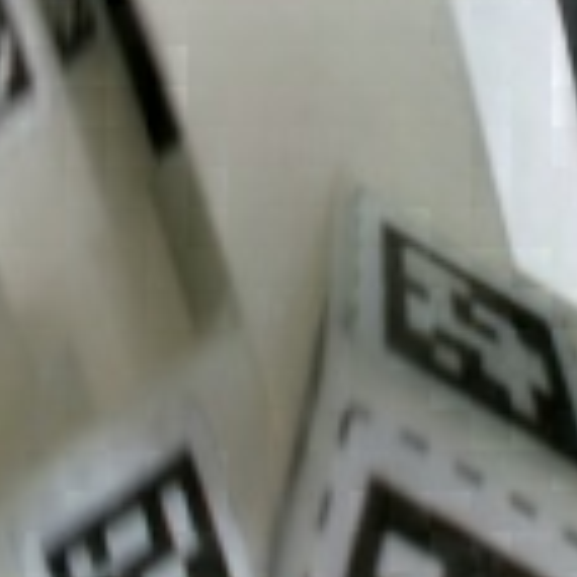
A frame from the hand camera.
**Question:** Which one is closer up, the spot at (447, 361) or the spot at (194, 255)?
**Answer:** spot at (447, 361)

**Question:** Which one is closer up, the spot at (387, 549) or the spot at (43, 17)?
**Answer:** spot at (387, 549)

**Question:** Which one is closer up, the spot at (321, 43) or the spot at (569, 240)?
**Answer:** spot at (321, 43)

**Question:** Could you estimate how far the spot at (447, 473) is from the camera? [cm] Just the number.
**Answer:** 6.3

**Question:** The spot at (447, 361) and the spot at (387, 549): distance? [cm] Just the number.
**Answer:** 1.1

